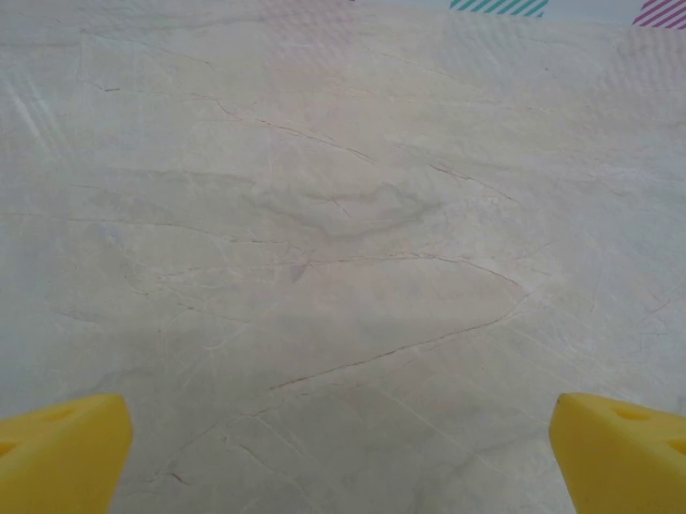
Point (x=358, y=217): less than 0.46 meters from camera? Yep.
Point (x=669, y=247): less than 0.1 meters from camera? Nope.
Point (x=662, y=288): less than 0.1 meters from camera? Nope.
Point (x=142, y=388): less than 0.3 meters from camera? Yep.
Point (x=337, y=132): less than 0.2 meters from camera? Nope.
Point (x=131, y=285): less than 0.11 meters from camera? Nope.
